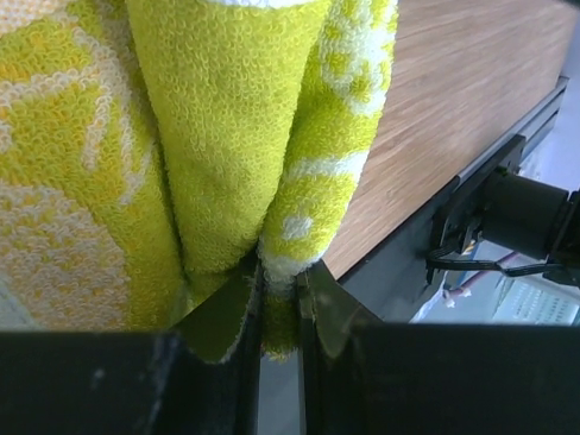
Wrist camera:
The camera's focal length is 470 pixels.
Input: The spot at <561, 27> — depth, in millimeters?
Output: 473 millimetres.
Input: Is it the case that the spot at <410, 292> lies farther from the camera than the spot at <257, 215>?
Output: Yes.
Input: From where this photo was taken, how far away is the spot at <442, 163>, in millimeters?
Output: 317 millimetres.
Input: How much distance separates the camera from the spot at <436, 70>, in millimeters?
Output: 251 millimetres.
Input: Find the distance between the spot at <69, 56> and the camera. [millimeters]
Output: 93 millimetres.
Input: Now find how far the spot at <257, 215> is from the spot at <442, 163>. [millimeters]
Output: 234 millimetres.
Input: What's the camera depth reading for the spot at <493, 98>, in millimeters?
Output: 361 millimetres.
